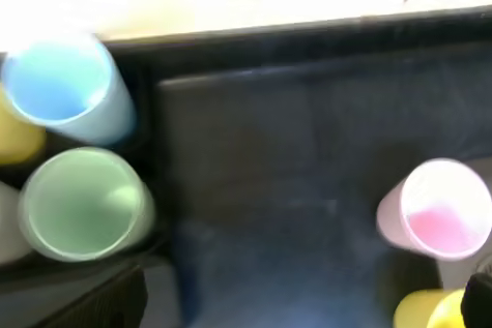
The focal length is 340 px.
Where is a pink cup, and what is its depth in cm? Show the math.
Position in the image: (454, 192)
Edges: (423, 254), (453, 160)
Size in the image = √((453 − 423)² + (254 − 160)²) = 99 px
Real size ≈ 7.9 cm
Depth = focal length × real size / size in the image = 340 × 7.9 / 99 = 27.1 cm
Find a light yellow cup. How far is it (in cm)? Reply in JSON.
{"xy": [2, 141], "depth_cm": 24.9}
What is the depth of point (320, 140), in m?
0.350
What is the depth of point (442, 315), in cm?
24.7
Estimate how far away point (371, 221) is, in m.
0.339
